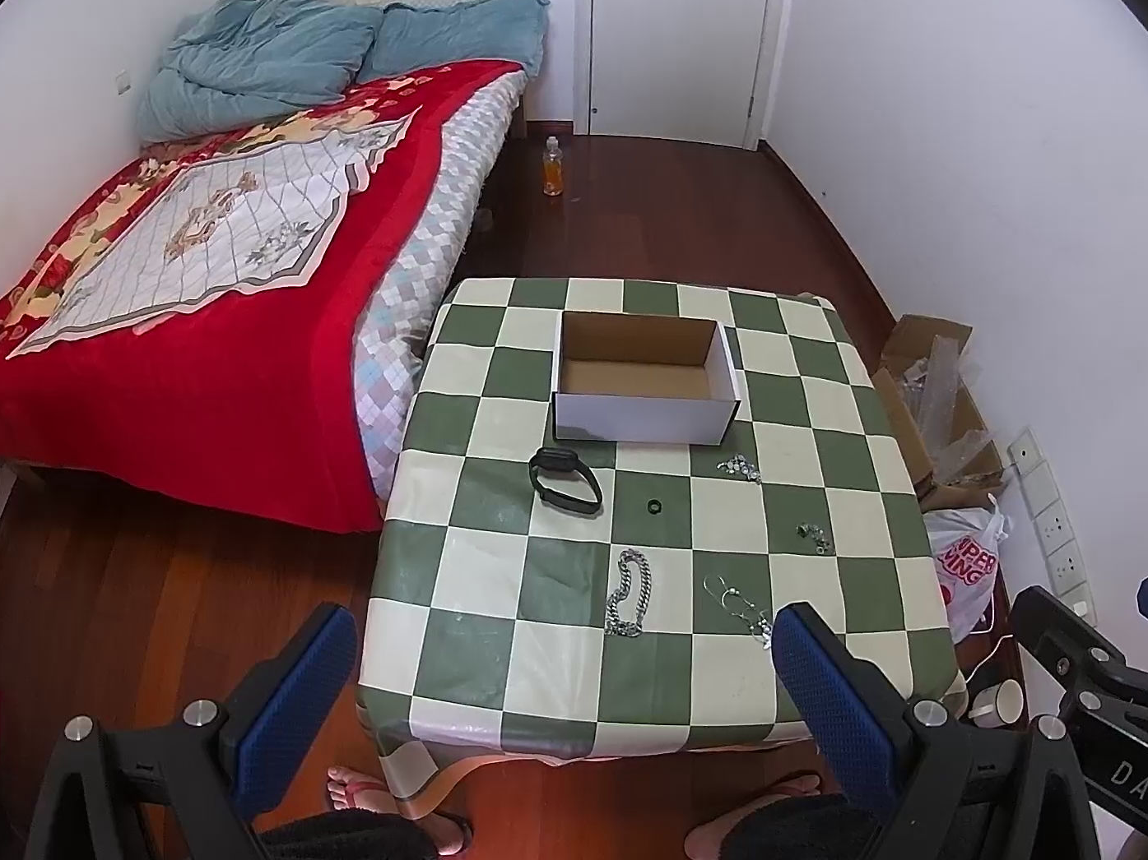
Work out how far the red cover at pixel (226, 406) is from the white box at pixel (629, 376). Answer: 524 millimeters
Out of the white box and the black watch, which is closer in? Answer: the black watch
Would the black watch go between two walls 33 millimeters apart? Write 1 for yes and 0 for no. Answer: 0
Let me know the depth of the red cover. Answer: 564 millimeters
